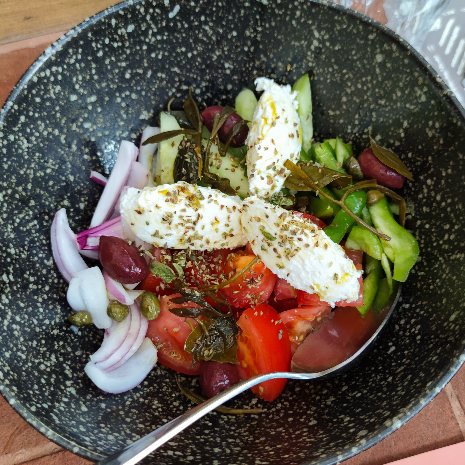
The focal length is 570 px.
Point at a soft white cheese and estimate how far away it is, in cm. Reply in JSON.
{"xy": [184, 216], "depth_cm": 27.3}
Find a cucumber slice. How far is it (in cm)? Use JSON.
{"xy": [305, 109], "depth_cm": 30.8}
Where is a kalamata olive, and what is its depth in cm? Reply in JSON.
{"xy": [122, 260], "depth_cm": 27.2}
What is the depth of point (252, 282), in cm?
27.7
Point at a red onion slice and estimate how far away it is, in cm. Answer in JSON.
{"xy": [115, 183], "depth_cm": 29.8}
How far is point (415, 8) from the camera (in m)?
0.359
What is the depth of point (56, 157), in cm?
28.9
